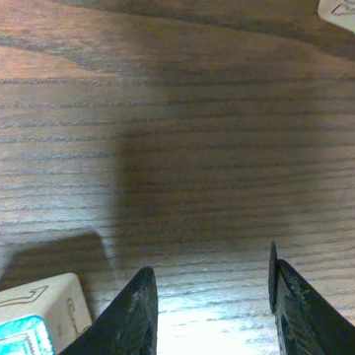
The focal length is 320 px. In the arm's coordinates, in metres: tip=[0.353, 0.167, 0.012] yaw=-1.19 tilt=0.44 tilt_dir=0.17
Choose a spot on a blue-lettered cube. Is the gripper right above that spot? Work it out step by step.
Blue-lettered cube: pixel (4, 325)
Where the gripper would land: (201, 273)
Offset right in the picture: about -0.053 m
Offset up in the picture: about -0.004 m
Picture right, in the arm's axes = (cos(yaw), sin(yaw)) = (cos(-1.19), sin(-1.19)) = (0.372, -0.928)
Picture up, in the arm's axes = (-sin(yaw), cos(yaw)) = (0.928, 0.372)
Move = offset right * picture right + offset up * picture up = -0.053 * (0.372, -0.928) + (-0.004) * (0.928, 0.372) = (-0.023, 0.048) m
New position = tip + move = (0.353, 0.167) + (-0.023, 0.048) = (0.330, 0.215) m
Distance to move = sqrt((-0.023)^2 + 0.048^2) = 0.053 m
Lined up (within 0.02 m)? 0.053 >= 0.02, so no
